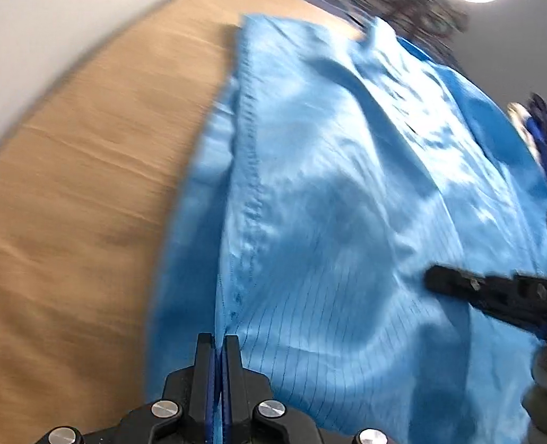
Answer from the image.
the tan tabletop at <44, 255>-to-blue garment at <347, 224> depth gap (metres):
0.07
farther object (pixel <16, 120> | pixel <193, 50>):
pixel <193, 50>
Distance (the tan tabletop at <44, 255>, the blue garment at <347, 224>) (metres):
0.17
